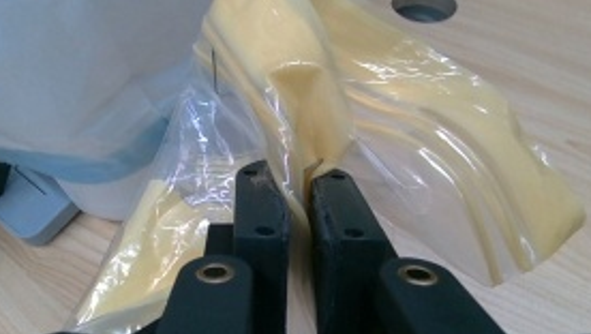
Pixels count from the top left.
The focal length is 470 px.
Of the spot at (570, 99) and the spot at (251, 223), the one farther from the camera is the spot at (570, 99).
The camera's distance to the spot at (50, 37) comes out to 14 centimeters.
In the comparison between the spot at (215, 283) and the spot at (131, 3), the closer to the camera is the spot at (215, 283).
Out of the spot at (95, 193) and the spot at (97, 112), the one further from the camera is the spot at (95, 193).
